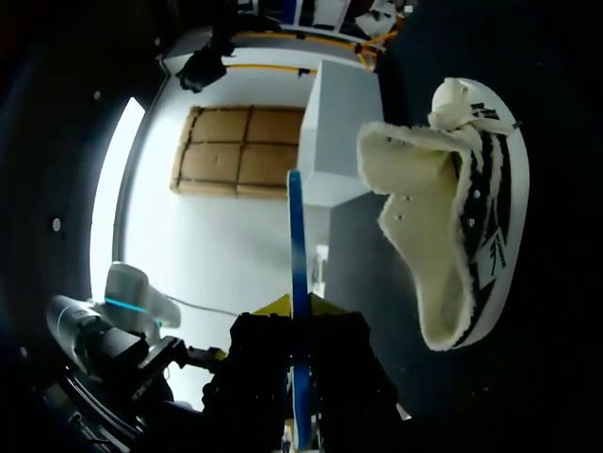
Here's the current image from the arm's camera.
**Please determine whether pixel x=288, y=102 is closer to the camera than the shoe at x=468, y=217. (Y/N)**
N.

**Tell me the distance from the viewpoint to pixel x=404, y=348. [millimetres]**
Approximately 219 mm.

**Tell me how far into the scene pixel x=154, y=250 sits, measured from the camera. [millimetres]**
Approximately 1358 mm.

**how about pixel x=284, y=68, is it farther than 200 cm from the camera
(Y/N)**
N.

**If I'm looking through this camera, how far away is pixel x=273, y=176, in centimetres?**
Approximately 144 cm.

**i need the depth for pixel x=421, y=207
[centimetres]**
Approximately 15 cm.

